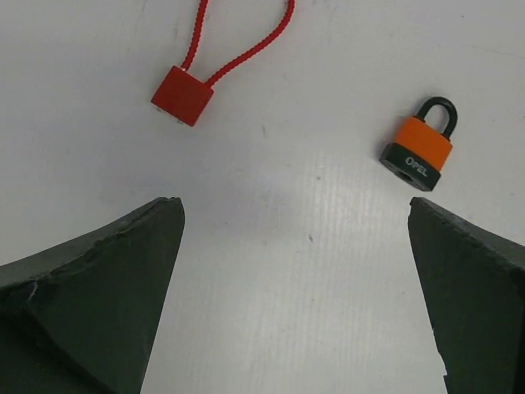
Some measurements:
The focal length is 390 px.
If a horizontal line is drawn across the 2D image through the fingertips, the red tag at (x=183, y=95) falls above it.
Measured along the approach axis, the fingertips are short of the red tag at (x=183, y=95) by 12.2 centimetres.
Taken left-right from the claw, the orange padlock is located 9.0 centimetres right.
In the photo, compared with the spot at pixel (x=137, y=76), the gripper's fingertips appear lower.
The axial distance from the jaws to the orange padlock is 10.6 centimetres.
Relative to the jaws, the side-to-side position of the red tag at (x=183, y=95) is 7.7 centimetres left.
